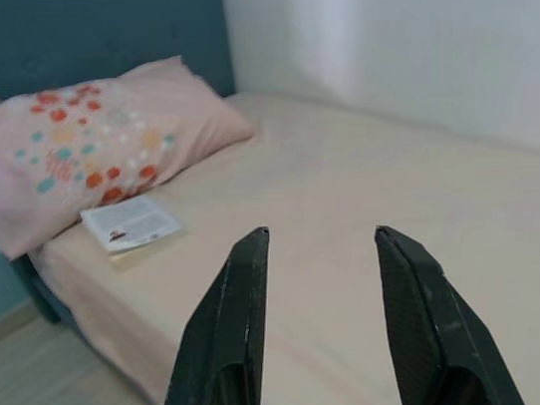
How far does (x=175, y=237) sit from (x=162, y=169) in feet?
0.779

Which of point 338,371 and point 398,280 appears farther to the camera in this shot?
point 338,371

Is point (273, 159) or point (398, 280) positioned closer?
point (398, 280)

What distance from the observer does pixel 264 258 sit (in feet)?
0.310

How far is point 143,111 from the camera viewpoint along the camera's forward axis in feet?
3.211

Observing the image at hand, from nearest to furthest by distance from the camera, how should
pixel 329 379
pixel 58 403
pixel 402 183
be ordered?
pixel 329 379 → pixel 402 183 → pixel 58 403

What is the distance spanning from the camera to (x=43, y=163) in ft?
2.801

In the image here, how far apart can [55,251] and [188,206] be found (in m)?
0.279

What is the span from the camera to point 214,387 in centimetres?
6.9

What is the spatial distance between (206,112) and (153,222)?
36.5 centimetres

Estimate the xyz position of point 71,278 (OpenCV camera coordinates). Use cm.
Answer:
(-38.4, 14.7, 79.7)

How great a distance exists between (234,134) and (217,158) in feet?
0.319

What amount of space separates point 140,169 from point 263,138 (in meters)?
0.343

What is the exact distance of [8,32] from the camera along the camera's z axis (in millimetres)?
914

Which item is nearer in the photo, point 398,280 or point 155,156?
point 398,280

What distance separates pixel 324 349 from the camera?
0.543 m

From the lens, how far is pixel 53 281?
890 mm

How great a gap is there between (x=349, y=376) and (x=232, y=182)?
52.8cm

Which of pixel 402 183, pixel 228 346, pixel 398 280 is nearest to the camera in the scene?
pixel 228 346

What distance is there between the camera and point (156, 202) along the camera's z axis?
897 mm

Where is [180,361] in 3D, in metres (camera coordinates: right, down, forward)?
(-0.016, 0.028, 0.073)

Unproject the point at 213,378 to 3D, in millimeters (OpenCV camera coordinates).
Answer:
(-9, 29, 69)

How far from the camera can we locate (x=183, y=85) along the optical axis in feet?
3.570
